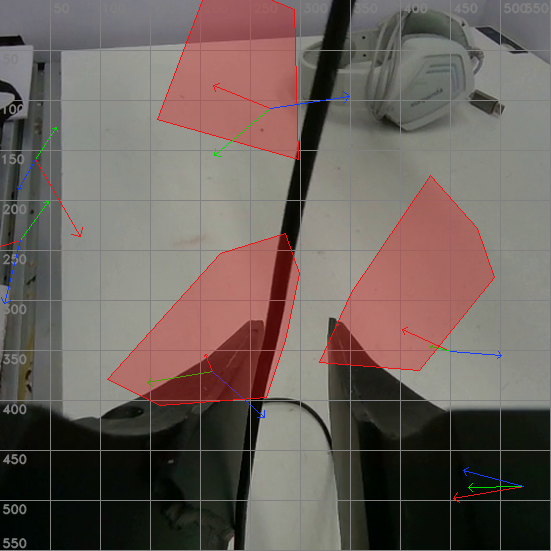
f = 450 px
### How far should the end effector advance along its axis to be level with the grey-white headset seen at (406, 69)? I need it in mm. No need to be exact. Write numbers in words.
Three hundred eighty-seven millimetres.

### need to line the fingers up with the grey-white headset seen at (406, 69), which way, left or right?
Right.

